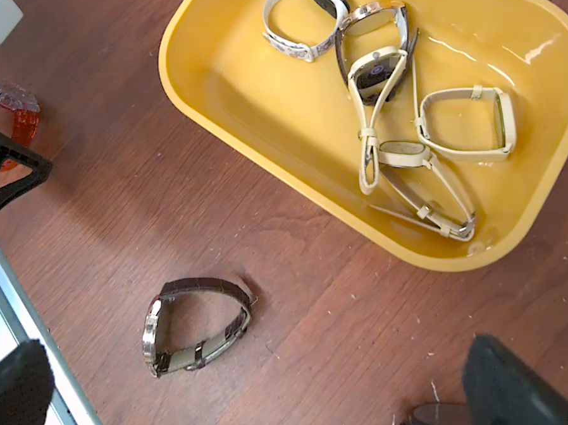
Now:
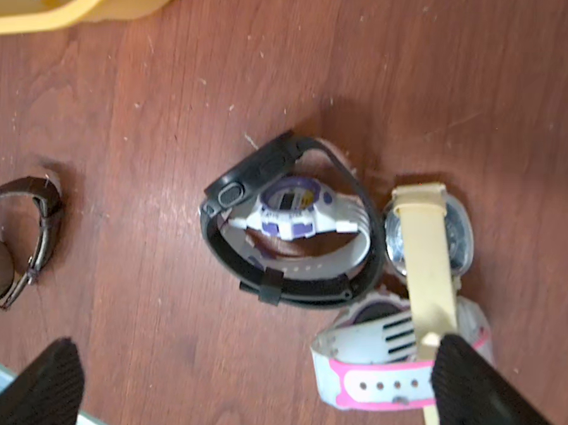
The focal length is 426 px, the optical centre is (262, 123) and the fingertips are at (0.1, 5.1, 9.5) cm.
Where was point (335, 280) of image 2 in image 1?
out of view
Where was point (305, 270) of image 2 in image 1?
out of view
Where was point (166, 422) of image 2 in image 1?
out of view
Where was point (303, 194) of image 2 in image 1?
out of view
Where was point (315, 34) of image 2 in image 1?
[522, 352]
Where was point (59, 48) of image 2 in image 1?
[311, 211]
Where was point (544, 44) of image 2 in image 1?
out of view
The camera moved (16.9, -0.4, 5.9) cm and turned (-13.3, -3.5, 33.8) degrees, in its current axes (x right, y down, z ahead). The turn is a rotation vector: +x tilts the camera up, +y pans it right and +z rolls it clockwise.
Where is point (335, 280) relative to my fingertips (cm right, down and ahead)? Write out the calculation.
Same point in image 1: out of view, so can't triangulate
Depth by eye ~ 17.6 cm
Right of the camera ~ 3.0 cm
Down from the camera ~ 6.1 cm
Offset = (right, down, depth) - fingertips = (3.0, 6.1, 17.6) - (0.1, 5.1, 9.5) = (2.9, 1.0, 8.1) cm
Is that point where the fingertips would close? no
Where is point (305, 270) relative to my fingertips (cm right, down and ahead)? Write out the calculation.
Same point in image 1: out of view, so can't triangulate
Depth by eye ~ 18.8 cm
Right of the camera ~ 1.9 cm
Down from the camera ~ 6.1 cm
Offset = (right, down, depth) - fingertips = (1.9, 6.1, 18.8) - (0.1, 5.1, 9.5) = (1.8, 1.0, 9.3) cm
Is that point where the fingertips would close? no
